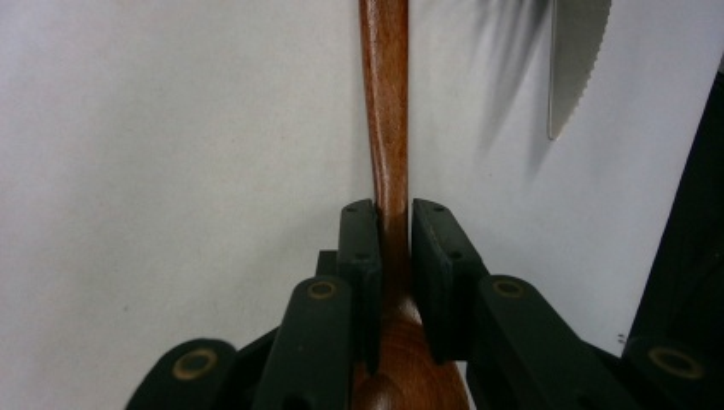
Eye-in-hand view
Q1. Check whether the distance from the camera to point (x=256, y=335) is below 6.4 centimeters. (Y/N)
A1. N.

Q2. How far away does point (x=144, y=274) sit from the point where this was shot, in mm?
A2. 106 millimeters.

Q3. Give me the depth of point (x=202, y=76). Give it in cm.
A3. 11.2 centimeters.

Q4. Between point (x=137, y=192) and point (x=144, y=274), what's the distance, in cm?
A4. 2.4 centimeters.

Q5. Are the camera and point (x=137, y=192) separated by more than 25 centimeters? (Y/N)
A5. N.

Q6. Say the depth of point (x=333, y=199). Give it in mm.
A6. 112 millimeters.

